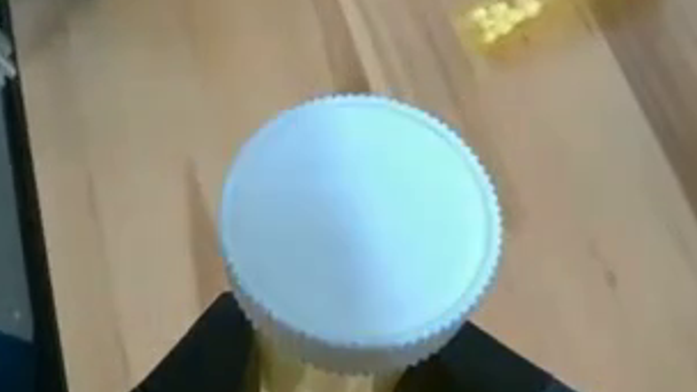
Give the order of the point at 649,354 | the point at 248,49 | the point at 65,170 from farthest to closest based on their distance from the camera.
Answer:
the point at 65,170, the point at 248,49, the point at 649,354

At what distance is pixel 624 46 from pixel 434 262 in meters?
0.219

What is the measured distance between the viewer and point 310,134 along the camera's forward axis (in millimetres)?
72

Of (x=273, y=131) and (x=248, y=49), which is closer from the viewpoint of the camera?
(x=273, y=131)

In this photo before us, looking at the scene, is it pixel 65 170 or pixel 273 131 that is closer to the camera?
pixel 273 131

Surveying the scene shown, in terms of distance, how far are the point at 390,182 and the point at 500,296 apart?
0.694ft

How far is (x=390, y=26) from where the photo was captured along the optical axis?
312 millimetres

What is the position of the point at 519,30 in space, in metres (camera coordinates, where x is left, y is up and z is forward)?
(-0.062, 0.061, 0.282)

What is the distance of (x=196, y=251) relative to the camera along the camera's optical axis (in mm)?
354

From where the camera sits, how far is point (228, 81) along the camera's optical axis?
35.8cm

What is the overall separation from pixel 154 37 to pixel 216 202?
107mm

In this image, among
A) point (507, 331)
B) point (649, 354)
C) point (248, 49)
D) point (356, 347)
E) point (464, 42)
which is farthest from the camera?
point (248, 49)

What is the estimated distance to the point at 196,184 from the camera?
0.360m

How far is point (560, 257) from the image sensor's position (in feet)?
0.864

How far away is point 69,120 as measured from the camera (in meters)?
0.424

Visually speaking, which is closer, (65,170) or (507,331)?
(507,331)

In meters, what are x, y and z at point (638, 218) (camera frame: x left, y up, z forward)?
(-0.092, -0.007, 0.252)

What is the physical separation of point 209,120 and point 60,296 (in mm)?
141

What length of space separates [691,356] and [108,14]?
33.8 centimetres

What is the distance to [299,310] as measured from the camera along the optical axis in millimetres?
66

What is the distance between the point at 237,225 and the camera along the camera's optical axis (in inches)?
2.68

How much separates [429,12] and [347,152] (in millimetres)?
245

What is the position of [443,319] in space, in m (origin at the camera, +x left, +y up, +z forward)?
(-0.008, -0.011, 0.066)
